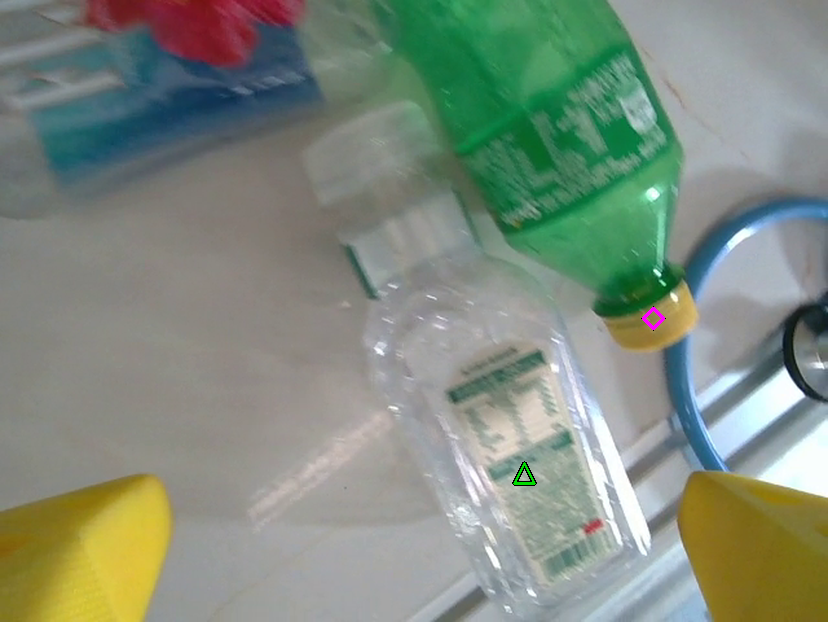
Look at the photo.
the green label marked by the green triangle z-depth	5.7 in
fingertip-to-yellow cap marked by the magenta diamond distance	4.4 in
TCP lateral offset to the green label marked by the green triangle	right: 1.2 in
